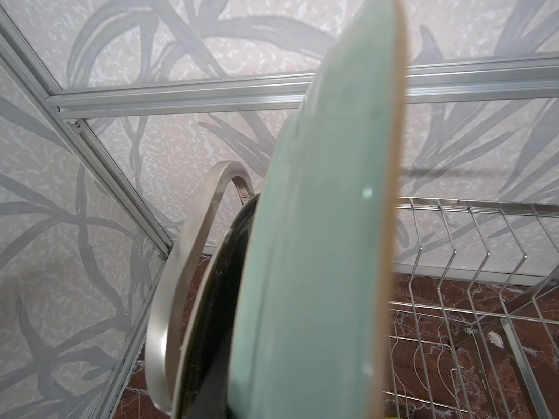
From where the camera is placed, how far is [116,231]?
0.497 metres

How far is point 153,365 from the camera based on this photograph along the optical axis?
10.4cm

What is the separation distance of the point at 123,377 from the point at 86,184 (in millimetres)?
370

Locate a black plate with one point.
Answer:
(218, 301)

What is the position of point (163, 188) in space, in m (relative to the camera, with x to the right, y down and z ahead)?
(-0.251, -0.043, 0.489)

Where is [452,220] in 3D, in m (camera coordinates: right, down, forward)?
(0.316, 0.019, 0.458)

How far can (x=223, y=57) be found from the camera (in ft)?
0.962

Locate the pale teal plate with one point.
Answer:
(319,235)

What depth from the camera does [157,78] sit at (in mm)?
319

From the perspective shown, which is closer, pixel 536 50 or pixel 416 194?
pixel 536 50

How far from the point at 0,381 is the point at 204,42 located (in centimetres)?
52.8

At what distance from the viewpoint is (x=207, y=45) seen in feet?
0.936

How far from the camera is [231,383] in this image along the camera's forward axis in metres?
0.059

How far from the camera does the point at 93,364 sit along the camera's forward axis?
45.4 centimetres

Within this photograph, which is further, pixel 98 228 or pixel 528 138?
pixel 98 228

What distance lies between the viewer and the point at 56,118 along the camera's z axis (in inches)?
13.61

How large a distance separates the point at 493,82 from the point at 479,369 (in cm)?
42.6

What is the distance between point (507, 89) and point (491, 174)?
15.8cm

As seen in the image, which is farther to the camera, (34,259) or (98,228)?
(98,228)
